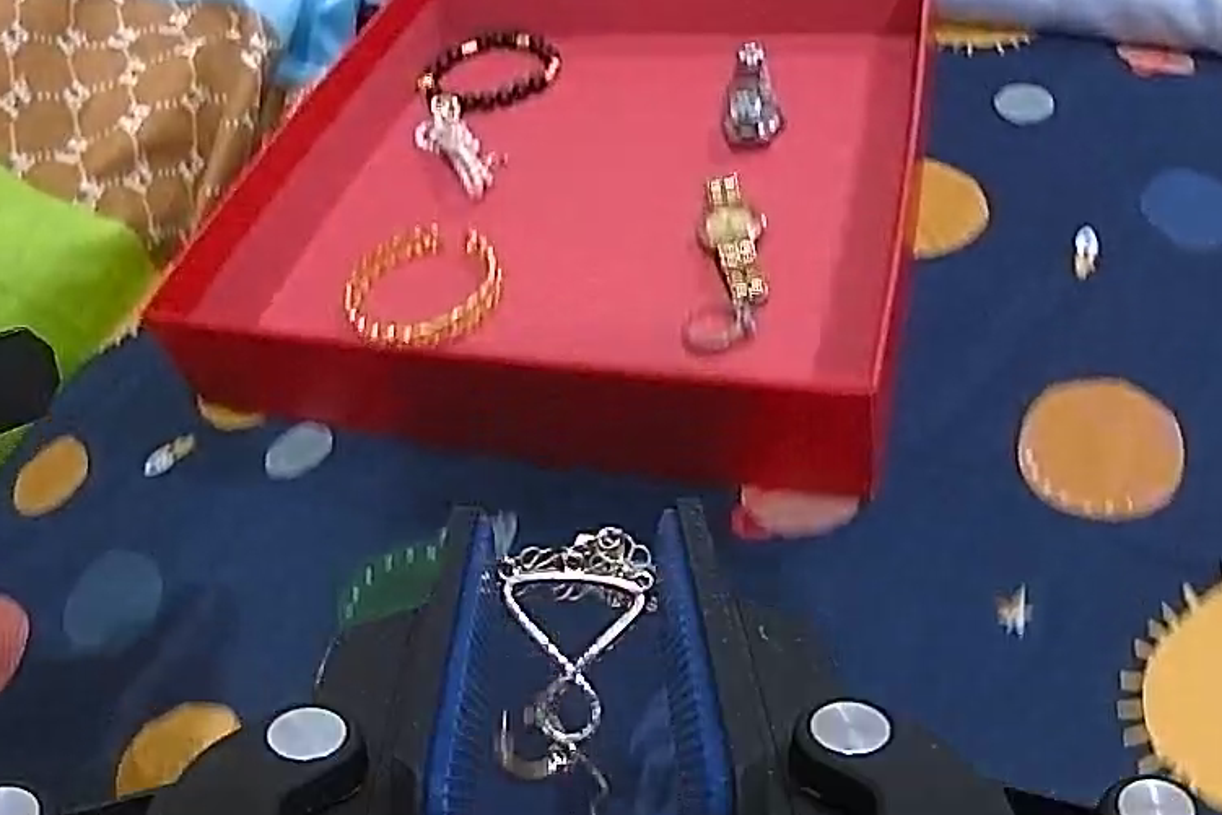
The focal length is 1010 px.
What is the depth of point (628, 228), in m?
0.37
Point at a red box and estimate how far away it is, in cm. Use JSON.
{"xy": [576, 370], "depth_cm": 26.2}
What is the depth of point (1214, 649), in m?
0.21
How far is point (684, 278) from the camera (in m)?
0.35
